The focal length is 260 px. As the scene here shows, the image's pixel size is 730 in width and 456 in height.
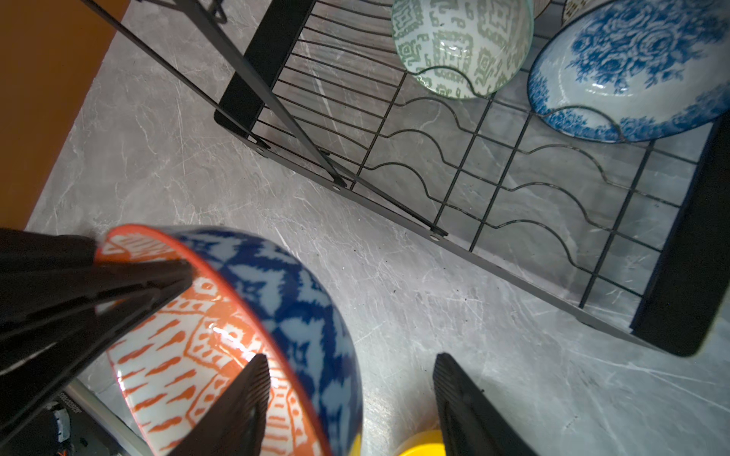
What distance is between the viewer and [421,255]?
10.26 inches

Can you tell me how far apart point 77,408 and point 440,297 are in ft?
1.556

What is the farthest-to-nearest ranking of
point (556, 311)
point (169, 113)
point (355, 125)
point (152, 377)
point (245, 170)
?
point (169, 113)
point (245, 170)
point (355, 125)
point (556, 311)
point (152, 377)

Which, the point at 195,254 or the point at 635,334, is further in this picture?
the point at 635,334

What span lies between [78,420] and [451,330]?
1.554ft

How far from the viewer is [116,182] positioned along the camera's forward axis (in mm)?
386

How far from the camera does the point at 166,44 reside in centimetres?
40.9

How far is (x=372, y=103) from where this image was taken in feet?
0.985

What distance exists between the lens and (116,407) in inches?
12.60

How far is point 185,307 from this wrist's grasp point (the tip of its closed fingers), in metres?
0.087

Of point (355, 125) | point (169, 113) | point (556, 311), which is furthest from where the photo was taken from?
point (169, 113)

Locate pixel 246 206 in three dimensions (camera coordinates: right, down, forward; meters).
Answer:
(-0.137, -0.016, 0.322)

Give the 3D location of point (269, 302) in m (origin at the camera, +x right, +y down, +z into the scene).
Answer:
(-0.021, 0.019, 0.063)

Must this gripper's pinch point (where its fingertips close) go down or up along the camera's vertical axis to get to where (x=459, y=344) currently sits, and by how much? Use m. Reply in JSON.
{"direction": "down", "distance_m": 0.058}

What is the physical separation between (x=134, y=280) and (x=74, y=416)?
1.393 ft

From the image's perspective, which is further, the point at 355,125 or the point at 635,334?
the point at 355,125

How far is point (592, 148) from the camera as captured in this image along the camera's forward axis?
0.236m

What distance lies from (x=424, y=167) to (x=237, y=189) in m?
0.231

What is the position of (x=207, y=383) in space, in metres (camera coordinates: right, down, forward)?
(-0.074, 0.077, 0.128)

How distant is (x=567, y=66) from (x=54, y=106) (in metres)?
0.693

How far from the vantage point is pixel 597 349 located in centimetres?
21.4

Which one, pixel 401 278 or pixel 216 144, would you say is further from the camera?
pixel 216 144

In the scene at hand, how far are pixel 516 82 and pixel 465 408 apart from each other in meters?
0.292

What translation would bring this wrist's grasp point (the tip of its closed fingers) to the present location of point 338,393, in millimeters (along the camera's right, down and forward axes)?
(-3, -9, -28)

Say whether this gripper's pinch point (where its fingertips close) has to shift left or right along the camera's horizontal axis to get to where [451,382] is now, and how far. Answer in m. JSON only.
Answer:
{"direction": "right", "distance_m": 0.032}

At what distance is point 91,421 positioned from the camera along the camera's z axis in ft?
1.062

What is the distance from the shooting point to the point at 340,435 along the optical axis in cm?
6.3
